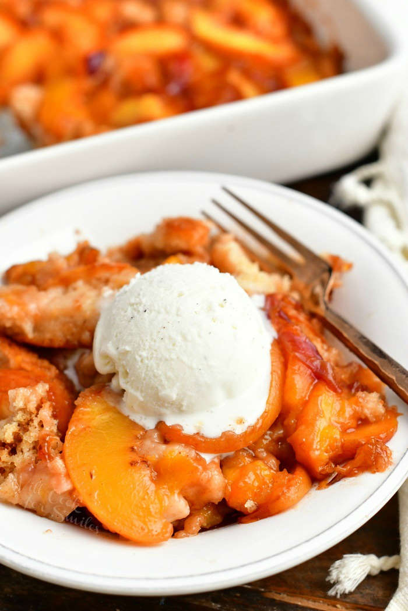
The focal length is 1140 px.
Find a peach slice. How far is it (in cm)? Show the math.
Position in the image: (134, 472)
Edge pixels: (70, 423), (188, 512)
Span in pixels = sqrt((188 - 70)**2 + (512 - 423)**2) = 148 px
Actual span ~ 4.6 cm
Depth = focal length * actual span / span in pixels = 1140 * 4.6 / 148 = 35.4 cm
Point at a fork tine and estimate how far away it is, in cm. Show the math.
Position in the image: (279, 230)
Edge pixels: (222, 186), (328, 266)
Span in pixels = sqrt((328 - 222)**2 + (266 - 186)**2) = 133 px
Actual span ~ 5.0 cm
Depth = focal length * actual span / span in pixels = 1140 * 5.0 / 133 = 42.9 cm
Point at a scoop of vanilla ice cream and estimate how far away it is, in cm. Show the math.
Position in the image: (186, 350)
Edge pixels: (116, 294), (262, 411)
Span in pixels = sqrt((262 - 116)**2 + (411 - 294)**2) = 187 px
Actual span ~ 6.1 cm
Depth = focal length * actual span / span in pixels = 1140 * 6.1 / 187 = 37.2 cm
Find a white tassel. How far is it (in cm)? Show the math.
Position in the image: (357, 571)
Edge pixels: (326, 581), (398, 556)
Span in pixels = sqrt((398 - 326)**2 + (581 - 556)**2) = 76 px
Actual span ~ 2.5 cm
Depth = focal length * actual span / span in pixels = 1140 * 2.5 / 76 = 37.5 cm
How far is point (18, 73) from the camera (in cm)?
56.8
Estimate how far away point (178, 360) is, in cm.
36.6
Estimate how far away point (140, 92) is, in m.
0.55
